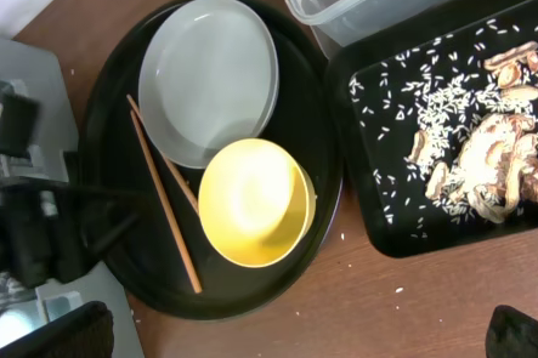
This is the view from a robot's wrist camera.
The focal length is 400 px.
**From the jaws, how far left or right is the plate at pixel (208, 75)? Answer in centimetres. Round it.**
left 10 cm

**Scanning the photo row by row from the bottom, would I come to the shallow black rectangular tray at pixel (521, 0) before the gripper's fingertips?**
no

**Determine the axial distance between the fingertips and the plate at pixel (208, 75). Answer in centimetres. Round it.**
39 cm

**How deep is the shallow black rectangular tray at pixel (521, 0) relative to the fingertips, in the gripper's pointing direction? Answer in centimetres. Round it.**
28 cm

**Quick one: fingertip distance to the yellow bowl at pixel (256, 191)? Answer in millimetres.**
322 mm

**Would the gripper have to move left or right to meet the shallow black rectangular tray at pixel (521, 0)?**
right

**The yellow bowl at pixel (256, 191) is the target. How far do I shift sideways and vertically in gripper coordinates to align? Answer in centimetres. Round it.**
left 4 cm, then down 11 cm

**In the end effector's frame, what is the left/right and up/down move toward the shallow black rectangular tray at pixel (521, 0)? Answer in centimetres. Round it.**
right 18 cm, then up 7 cm

